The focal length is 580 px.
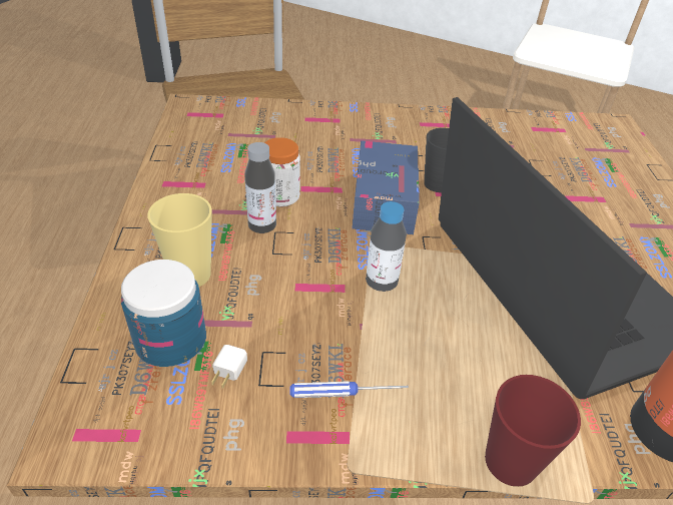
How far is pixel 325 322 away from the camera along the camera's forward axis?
76.6 cm

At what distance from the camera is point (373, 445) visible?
63.7 centimetres

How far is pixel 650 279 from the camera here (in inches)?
33.10

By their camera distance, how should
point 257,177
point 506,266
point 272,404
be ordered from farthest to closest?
point 257,177, point 506,266, point 272,404

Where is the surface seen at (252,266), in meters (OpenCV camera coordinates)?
(-0.120, 0.019, 0.837)

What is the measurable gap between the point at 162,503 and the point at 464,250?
1.00m

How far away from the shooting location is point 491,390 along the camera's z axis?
0.70m

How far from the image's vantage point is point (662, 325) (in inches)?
30.52

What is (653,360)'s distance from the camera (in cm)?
73.1

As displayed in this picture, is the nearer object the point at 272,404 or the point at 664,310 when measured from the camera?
the point at 272,404

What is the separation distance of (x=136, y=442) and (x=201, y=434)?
0.225ft

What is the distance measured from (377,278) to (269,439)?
26.5cm

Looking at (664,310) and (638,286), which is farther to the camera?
(664,310)

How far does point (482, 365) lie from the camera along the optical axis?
2.376 feet

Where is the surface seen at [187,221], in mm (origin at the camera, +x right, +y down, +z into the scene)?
(-203, -42, 794)

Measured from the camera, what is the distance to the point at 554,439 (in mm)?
595

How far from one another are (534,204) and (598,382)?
235mm
